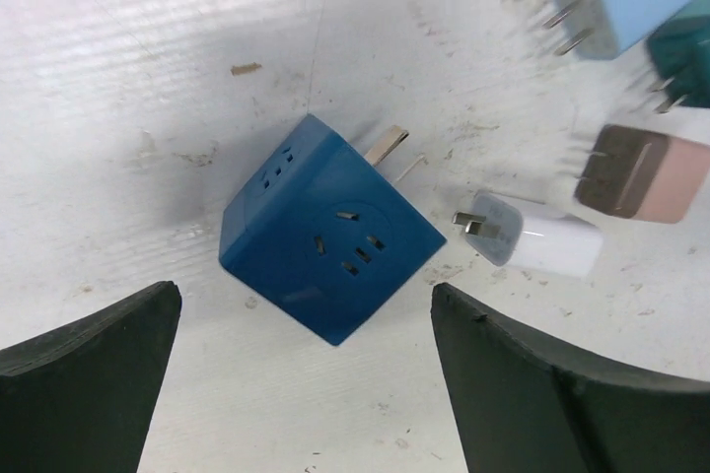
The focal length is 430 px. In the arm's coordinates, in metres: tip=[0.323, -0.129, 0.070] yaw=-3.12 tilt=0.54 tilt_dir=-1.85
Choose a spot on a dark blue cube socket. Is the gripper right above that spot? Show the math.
Dark blue cube socket: at (330, 241)
Spot straight below the gripper: (303, 290)
Gap right in the picture ~ 0.009 m
Gap up in the picture ~ 0.018 m
Picture right, in the arm's axes = (cos(yaw), sin(yaw)) = (cos(-3.12), sin(-3.12)) = (-1.000, -0.022)
Picture up, in the arm's axes = (-sin(yaw), cos(yaw)) = (0.022, -1.000)
Move = gap right * picture right + gap up * picture up = 0.009 * (-1.000, -0.022) + 0.018 * (0.022, -1.000) = (-0.009, -0.018) m
Target = tip + move = (0.323, -0.129) + (-0.009, -0.018) = (0.314, -0.147) m
Distance to move = sqrt((-0.009)**2 + (-0.018)**2) = 0.02012 m
Lined up (within 0.02 m)? 0.02012 >= 0.02, so no
